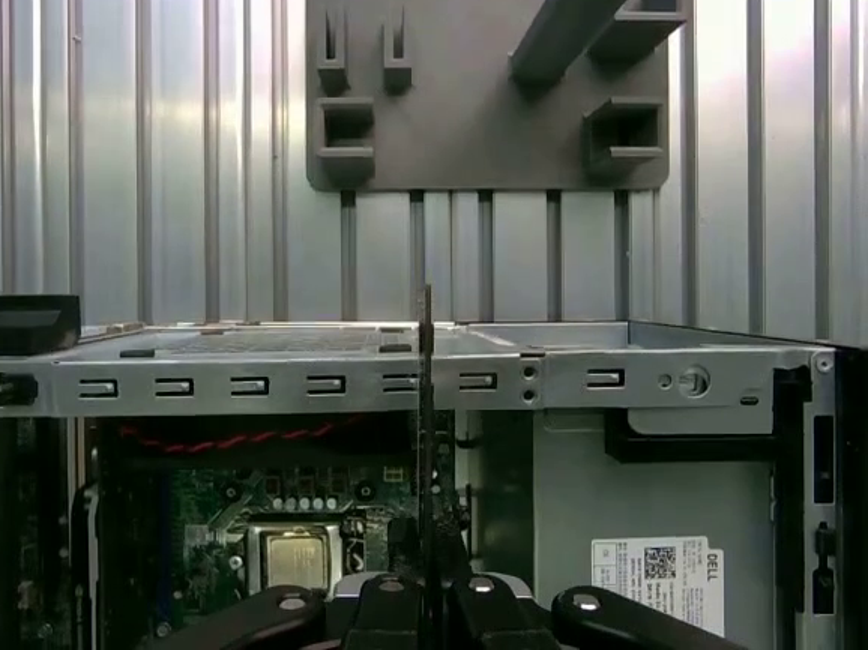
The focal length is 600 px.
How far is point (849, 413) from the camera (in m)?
0.177
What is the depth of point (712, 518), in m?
0.189
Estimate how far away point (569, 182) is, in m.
0.338
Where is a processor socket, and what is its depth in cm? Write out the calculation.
Location: (289, 553)
Edges: (247, 557), (341, 557)
Apparent span = 341 − 247 = 94 px
Real span ≈ 5.2 cm
Distance from the camera = focal length × real span ÷ apparent span = 600 × 5.2 ÷ 94 = 33.2 cm
